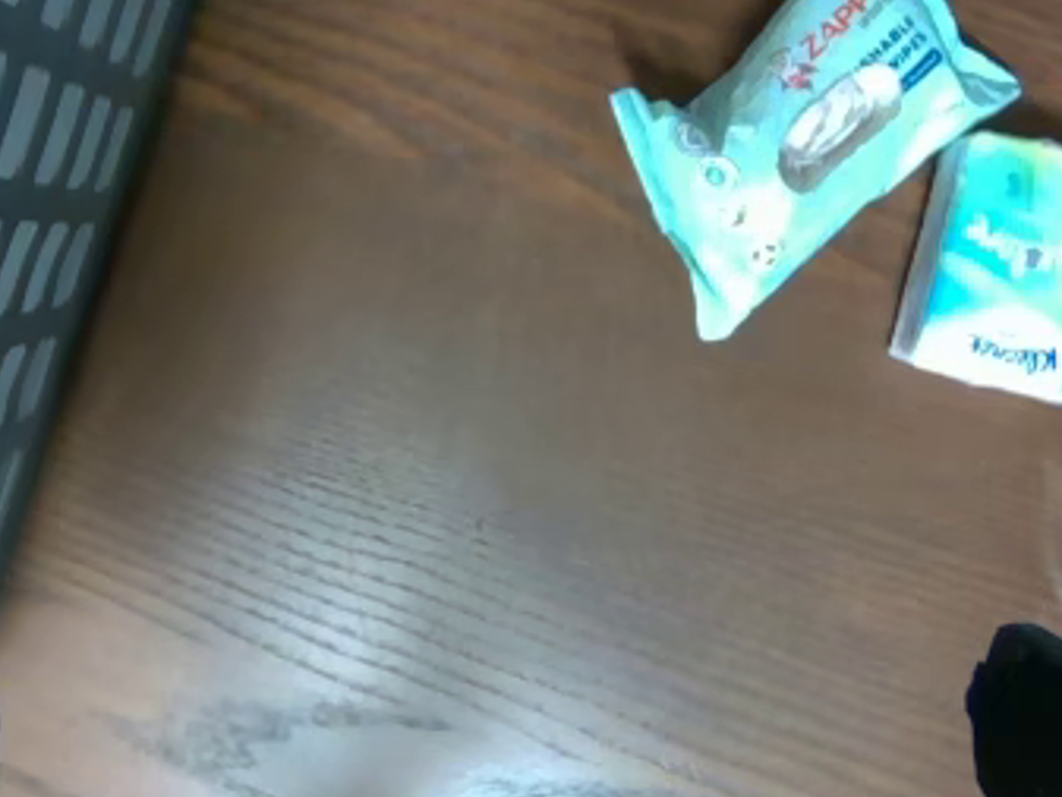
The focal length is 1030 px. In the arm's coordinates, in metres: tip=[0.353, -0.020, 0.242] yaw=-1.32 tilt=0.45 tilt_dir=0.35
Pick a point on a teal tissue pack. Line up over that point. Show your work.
Teal tissue pack: pixel (1035, 200)
Where the gripper would land: (503, 417)
Gap right in the image ≈ 0.157 m
Gap up in the image ≈ 0.070 m
Image right, in the arm's axes = (cos(yaw), sin(yaw)) = (cos(-1.32), sin(-1.32)) = (0.248, -0.969)
Image up, in the arm's axes = (-sin(yaw), cos(yaw)) = (0.969, 0.248)
Move = gap right × image right + gap up × image up = 0.157 × (0.248, -0.969) + 0.070 × (0.969, 0.248) = (0.107, -0.135) m
Target = tip + move = (0.353, -0.020) + (0.107, -0.135) = (0.460, -0.155) m
Length of the move = √(0.107² + (-0.135)²) = 0.172 m
Already lined up (within 0.02 m)? 0.172 ≥ 0.02, so no
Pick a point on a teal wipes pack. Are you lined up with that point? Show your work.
Teal wipes pack: pixel (858, 86)
Where the gripper would land: (503, 417)
Gap right in the image ≈ 0.102 m
Gap up in the image ≈ 0.102 m
Image right, in the arm's axes = (cos(yaw), sin(yaw)) = (cos(-1.32), sin(-1.32)) = (0.248, -0.969)
Image up, in the arm's axes = (-sin(yaw), cos(yaw)) = (0.969, 0.248)
Move = gap right × image right + gap up × image up = 0.102 × (0.248, -0.969) + 0.102 × (0.969, 0.248) = (0.124, -0.074) m
Target = tip + move = (0.353, -0.020) + (0.124, -0.074) = (0.477, -0.094) m
Length of the move = √(0.124² + (-0.074)²) = 0.144 m
Lined up (within 0.02 m)? 0.144 ≥ 0.02, so no
